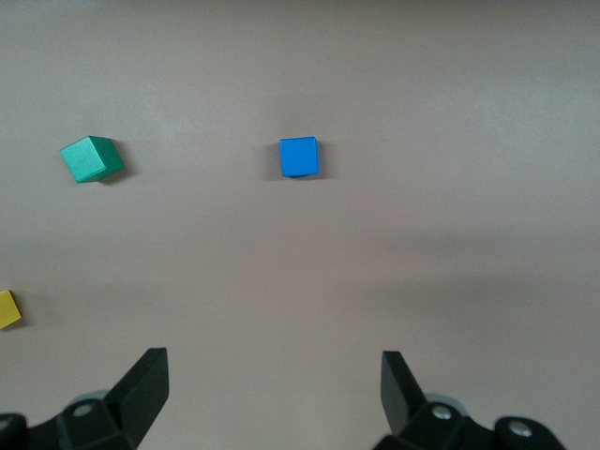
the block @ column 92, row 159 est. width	6.3 centimeters.
